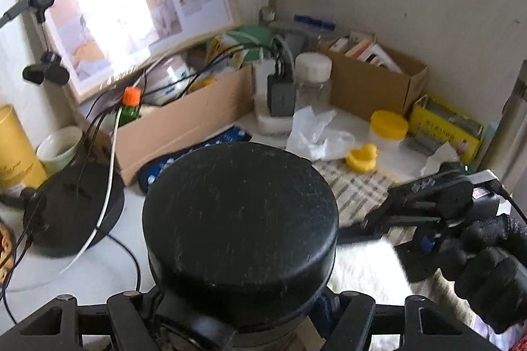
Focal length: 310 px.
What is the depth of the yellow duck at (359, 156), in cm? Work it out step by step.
Actual span ≈ 3.9 cm
Edge pixels: (356, 147), (367, 173)
Apparent span = √((367 - 356)² + (173 - 147)²) = 28 px
Distance = focal length · actual span / apparent span = 310 · 3.9 / 28 = 43.2 cm
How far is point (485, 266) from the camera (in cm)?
17.0
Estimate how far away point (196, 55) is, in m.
0.528
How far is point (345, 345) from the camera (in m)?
0.066
